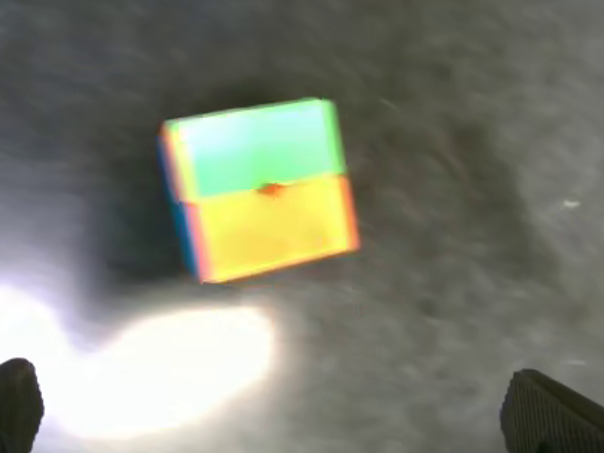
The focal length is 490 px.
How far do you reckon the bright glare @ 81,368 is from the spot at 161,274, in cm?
Roughly 4.7 centimeters.

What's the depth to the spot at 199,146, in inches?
5.9 inches from the camera.

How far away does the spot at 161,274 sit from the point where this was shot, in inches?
About 7.6 inches from the camera.

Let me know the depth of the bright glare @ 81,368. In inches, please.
7.3 inches, roughly.

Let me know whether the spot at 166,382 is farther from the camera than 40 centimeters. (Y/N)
N

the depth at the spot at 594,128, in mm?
255 millimeters.

